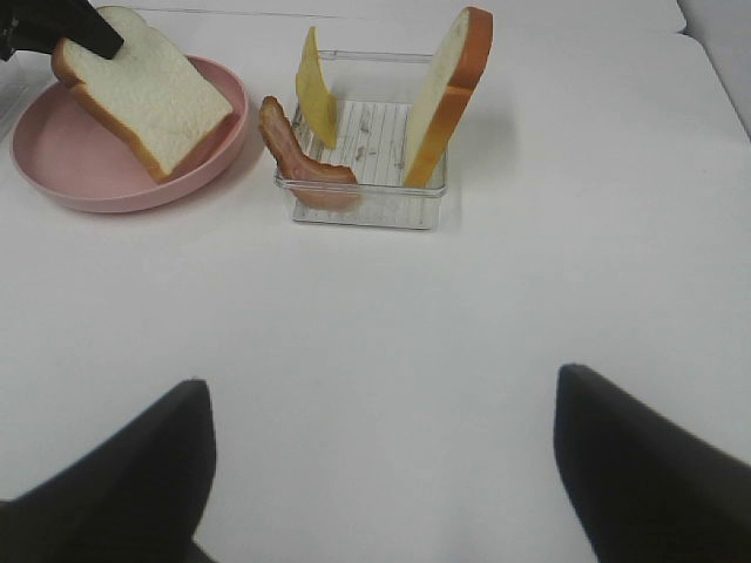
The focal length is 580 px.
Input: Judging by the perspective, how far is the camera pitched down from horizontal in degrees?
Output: 52 deg
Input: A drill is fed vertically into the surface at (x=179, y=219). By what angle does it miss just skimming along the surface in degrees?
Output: 90 deg
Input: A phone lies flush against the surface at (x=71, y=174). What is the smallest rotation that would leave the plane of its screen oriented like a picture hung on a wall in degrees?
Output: 89 deg
